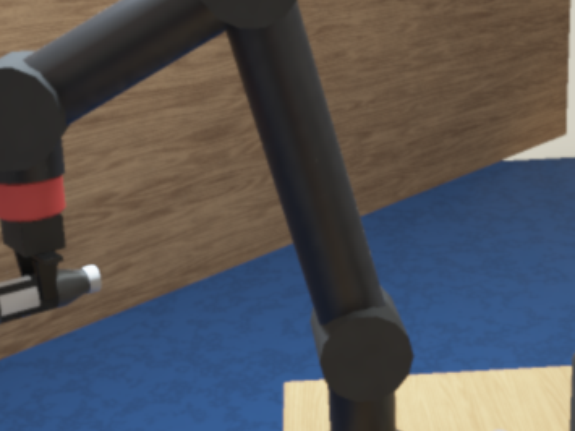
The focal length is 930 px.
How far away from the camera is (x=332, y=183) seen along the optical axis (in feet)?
3.249

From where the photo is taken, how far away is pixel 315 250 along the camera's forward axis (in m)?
1.011

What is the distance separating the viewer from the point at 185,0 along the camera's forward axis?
919 millimetres

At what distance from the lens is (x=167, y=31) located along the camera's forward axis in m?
0.927

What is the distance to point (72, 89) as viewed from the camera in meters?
0.940
